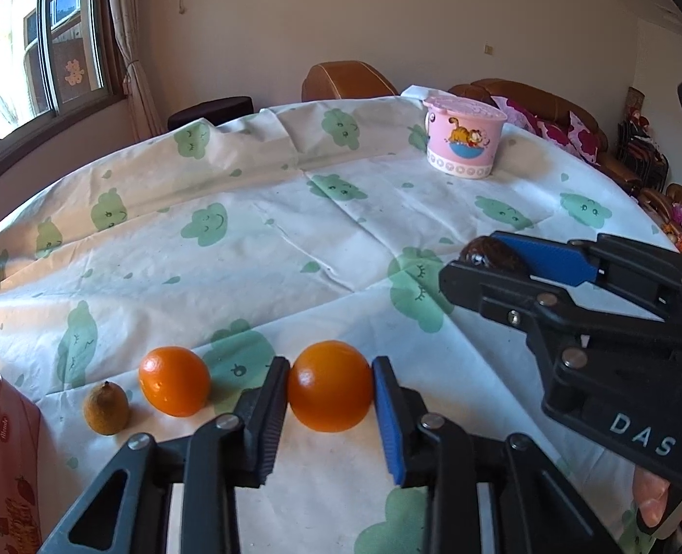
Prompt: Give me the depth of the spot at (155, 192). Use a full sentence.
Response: The estimated depth of the spot at (155, 192) from the camera is 0.261 m.

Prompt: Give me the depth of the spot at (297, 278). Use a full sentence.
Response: The estimated depth of the spot at (297, 278) from the camera is 0.192 m.

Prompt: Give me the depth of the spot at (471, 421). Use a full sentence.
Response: The estimated depth of the spot at (471, 421) from the camera is 0.120 m.

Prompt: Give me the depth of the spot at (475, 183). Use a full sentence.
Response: The estimated depth of the spot at (475, 183) from the camera is 0.310 m.

